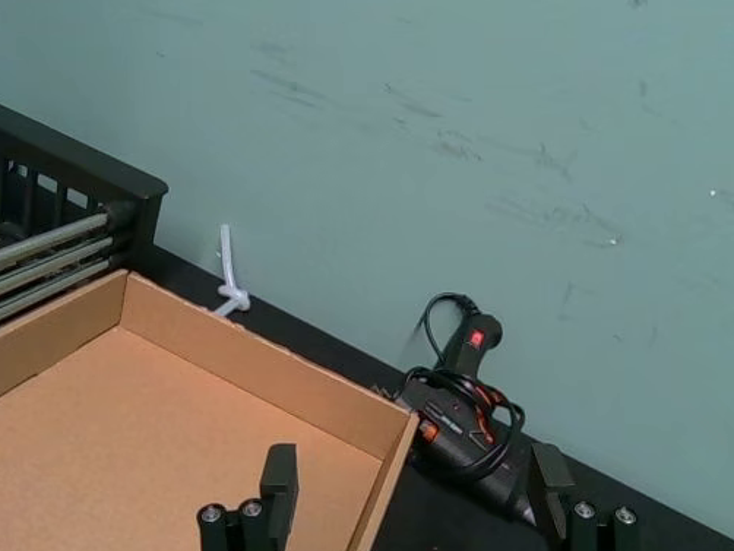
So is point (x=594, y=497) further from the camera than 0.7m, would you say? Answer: no
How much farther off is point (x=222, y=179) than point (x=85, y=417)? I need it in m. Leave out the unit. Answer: 0.145
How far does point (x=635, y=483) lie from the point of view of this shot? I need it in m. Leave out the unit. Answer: 0.407
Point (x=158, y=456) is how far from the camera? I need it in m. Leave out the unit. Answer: 0.292
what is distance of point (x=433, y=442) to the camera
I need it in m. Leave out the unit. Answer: 0.333
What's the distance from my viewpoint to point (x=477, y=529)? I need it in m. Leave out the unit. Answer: 0.317
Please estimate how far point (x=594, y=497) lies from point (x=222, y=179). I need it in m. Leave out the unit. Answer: 0.350
